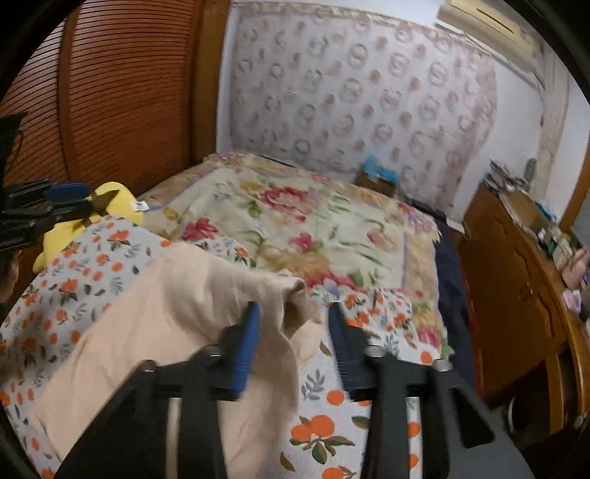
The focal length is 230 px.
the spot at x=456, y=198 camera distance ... 155 cm.
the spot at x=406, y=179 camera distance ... 164 cm.
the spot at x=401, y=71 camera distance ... 116 cm.
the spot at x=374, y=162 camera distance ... 167 cm.
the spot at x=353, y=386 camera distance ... 6 cm.
